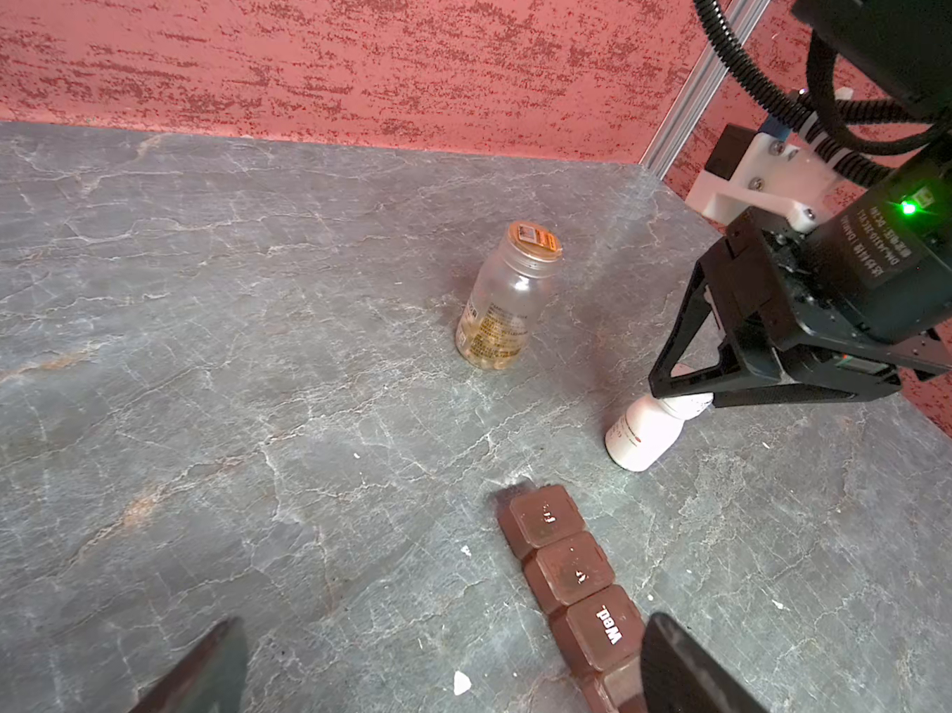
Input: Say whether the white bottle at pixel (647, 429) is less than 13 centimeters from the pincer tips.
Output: Nope.
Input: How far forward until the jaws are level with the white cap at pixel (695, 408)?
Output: 18.2 centimeters forward.
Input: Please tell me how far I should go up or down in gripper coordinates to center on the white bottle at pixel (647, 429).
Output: 8.2 centimeters down.
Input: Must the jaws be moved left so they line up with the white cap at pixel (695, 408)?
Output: Nope.
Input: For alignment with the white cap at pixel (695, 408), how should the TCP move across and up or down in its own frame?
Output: 15.3 centimeters right, 5.8 centimeters down.
